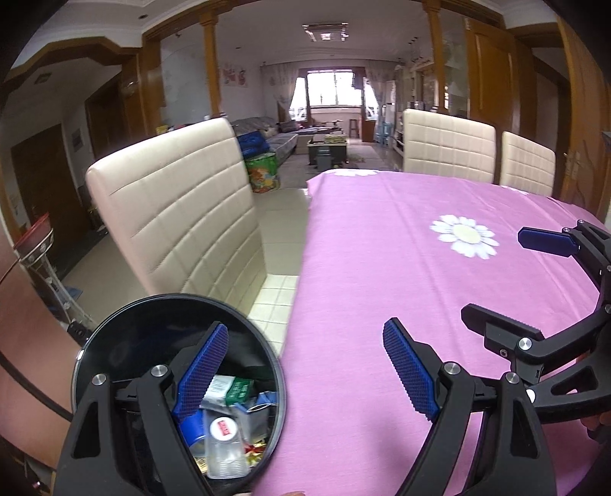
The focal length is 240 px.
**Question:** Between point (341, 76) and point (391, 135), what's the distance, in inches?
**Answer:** approximately 76.6 inches

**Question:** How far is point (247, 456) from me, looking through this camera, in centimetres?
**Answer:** approximately 22.4 centimetres

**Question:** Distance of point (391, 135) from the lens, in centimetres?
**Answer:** approximately 437.9 centimetres

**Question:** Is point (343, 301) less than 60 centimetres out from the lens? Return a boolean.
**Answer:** true

